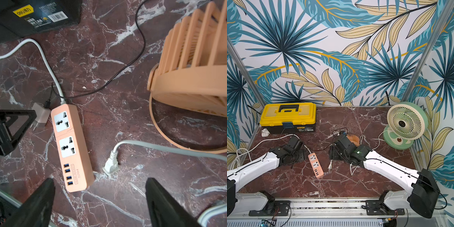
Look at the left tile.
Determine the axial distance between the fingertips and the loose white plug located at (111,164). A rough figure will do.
approximately 9 cm

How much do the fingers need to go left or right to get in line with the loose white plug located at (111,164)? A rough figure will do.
right by 2 cm

